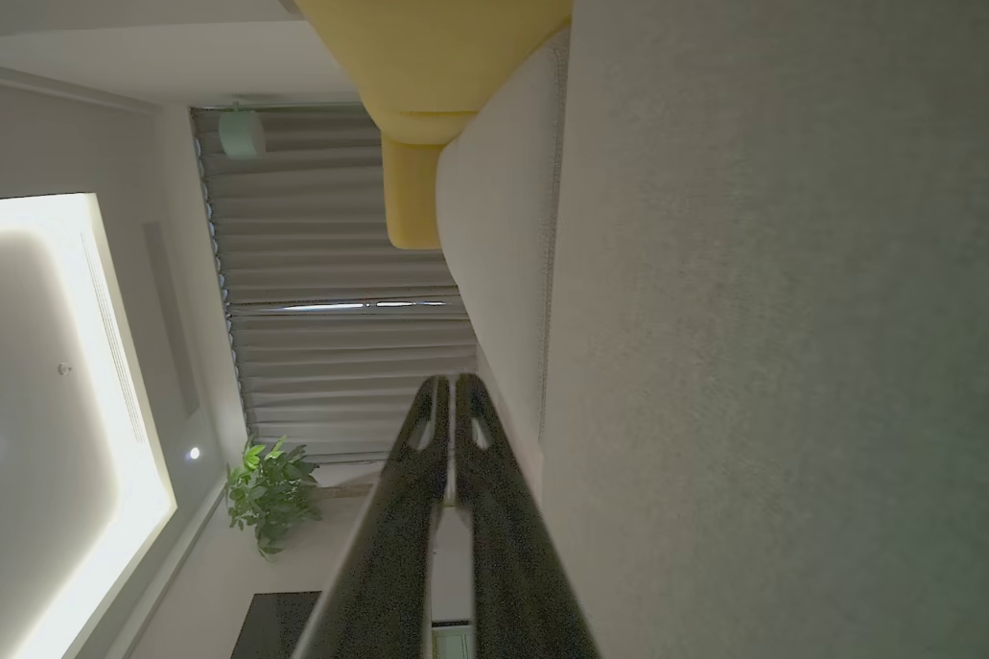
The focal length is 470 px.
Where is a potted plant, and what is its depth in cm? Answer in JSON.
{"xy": [272, 482], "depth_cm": 341.7}
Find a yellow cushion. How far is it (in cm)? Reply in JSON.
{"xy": [430, 32], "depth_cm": 63.0}
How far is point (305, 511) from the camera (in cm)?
356.4
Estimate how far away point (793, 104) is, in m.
0.136
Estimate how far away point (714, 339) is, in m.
0.176
